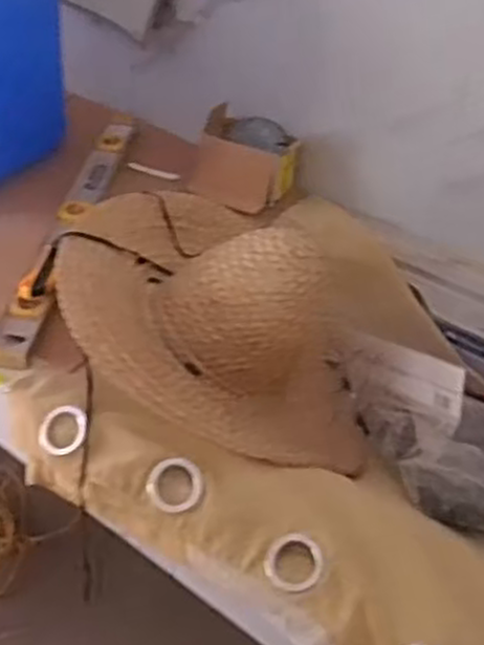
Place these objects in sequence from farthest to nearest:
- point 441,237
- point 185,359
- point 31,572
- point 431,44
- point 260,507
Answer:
point 31,572
point 441,237
point 431,44
point 185,359
point 260,507

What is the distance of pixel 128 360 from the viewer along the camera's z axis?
0.87m

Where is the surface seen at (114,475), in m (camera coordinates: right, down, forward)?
(-0.137, 0.159, 0.878)

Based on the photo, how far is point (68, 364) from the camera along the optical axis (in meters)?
1.01

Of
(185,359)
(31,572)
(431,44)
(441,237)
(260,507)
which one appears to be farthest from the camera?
(31,572)

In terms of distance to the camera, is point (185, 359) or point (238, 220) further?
point (238, 220)

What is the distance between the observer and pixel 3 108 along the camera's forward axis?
1.23 m

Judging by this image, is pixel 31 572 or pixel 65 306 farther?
pixel 31 572

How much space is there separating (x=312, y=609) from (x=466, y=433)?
0.38 m

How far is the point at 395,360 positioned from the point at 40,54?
2.437 ft

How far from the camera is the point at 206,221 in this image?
1168mm

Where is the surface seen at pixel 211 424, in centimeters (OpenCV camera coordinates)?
(-3.4, 10.4, 87.5)

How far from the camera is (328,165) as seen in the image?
4.470 feet

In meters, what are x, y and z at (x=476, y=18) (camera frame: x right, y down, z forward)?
(0.325, -0.420, 1.070)

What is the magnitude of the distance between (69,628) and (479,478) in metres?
1.10

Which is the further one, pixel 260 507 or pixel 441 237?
pixel 441 237

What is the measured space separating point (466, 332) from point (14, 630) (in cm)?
116.1

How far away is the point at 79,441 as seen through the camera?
2.984ft

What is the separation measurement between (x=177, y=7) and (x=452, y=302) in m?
0.67

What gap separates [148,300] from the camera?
1012mm

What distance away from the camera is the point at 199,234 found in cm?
116.7

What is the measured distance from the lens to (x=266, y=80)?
1338 millimetres

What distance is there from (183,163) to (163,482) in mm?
706
